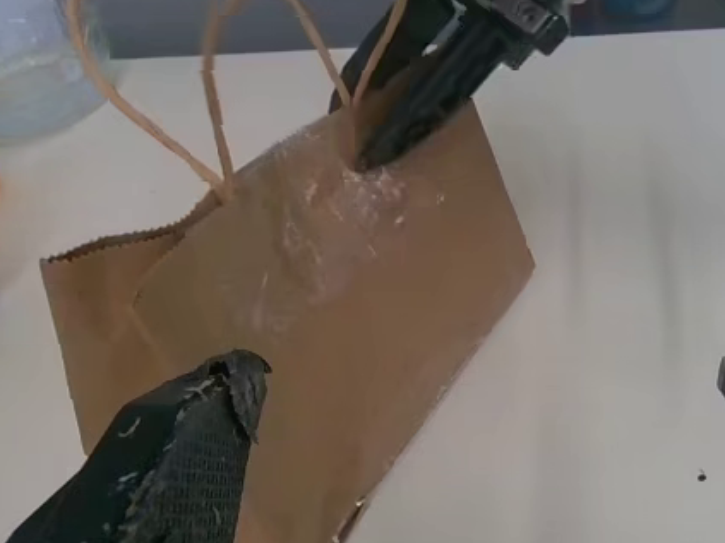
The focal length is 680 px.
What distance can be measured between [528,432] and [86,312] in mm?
182

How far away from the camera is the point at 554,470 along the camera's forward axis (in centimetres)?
27.2

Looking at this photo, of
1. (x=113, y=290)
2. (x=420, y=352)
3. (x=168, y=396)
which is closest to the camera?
(x=168, y=396)

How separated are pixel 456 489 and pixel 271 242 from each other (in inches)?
5.04

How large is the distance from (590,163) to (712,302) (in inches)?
5.35

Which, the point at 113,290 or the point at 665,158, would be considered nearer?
the point at 113,290

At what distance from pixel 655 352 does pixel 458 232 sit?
10.9 cm

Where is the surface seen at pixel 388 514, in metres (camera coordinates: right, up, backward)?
(0.011, -0.101, -0.275)

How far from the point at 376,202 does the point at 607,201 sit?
0.182 m

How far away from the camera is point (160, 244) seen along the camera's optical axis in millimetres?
221

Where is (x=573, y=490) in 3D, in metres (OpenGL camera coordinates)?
(0.086, -0.090, -0.263)

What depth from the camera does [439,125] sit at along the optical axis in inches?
10.96

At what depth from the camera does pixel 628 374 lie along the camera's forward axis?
0.982ft

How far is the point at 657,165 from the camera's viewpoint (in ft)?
1.336

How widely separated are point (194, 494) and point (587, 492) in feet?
0.734

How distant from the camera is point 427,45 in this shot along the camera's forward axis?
26.8 cm

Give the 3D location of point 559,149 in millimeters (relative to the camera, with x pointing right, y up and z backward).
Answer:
(129, 80, -438)

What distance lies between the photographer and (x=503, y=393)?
0.309 metres

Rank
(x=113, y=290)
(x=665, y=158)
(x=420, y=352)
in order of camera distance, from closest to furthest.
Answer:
(x=113, y=290) < (x=420, y=352) < (x=665, y=158)

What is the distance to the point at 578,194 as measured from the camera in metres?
0.402

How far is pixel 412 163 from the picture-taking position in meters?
0.289

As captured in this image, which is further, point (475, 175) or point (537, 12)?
point (475, 175)

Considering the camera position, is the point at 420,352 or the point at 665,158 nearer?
the point at 420,352
